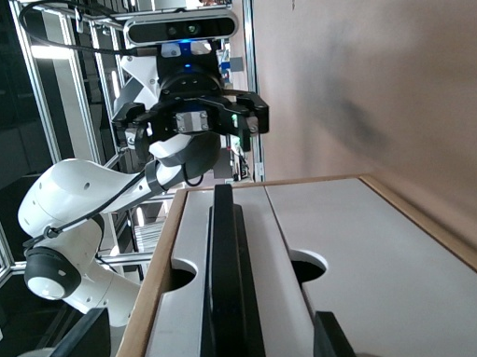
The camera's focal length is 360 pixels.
Operator: Move the end effector until it points at the handle located at [229, 289] — how far in each direction, sideways and vertical?
Robot: Jog 7 mm to the right and 15 mm up.
